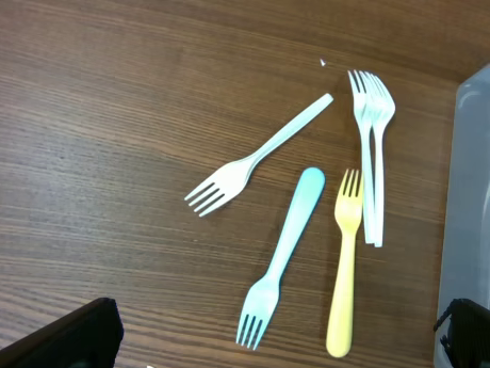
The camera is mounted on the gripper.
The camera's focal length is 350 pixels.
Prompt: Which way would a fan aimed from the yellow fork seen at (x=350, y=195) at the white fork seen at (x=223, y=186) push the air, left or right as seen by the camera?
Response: Left

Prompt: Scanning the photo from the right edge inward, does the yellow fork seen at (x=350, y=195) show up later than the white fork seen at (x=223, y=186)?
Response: No

